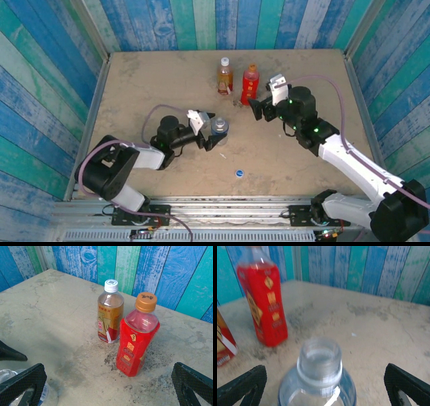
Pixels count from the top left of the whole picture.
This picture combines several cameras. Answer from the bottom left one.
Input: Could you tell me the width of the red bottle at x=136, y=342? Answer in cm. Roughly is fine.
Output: 6
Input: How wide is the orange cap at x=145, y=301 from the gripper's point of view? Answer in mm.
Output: 28
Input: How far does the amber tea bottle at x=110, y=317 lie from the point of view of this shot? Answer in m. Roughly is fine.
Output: 0.32
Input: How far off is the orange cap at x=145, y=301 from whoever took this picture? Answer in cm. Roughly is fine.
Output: 19
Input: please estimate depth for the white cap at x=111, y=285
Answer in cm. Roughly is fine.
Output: 28
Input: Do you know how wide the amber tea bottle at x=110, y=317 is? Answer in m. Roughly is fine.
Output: 0.06
